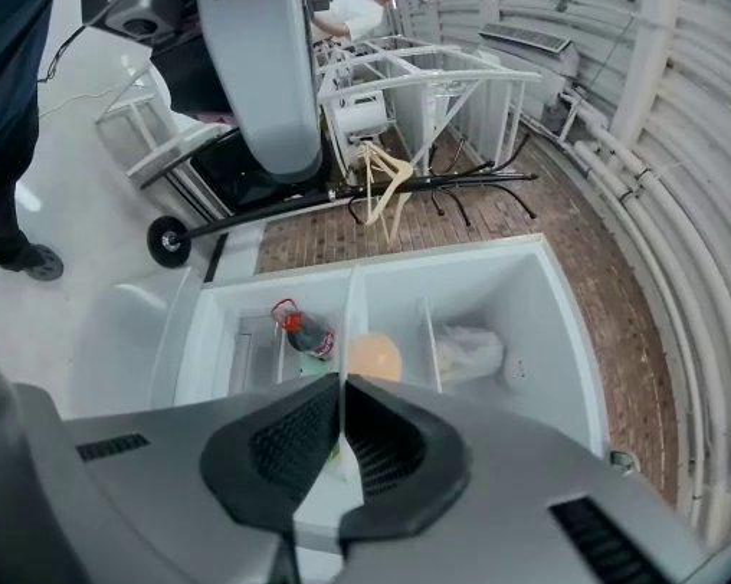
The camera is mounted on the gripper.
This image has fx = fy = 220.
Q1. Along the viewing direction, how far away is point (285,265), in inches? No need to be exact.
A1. 49

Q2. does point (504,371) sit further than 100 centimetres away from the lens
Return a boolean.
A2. false

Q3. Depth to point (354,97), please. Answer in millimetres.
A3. 887

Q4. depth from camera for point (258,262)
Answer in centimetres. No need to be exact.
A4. 128

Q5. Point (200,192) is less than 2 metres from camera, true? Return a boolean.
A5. true

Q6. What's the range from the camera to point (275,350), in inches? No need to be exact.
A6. 20

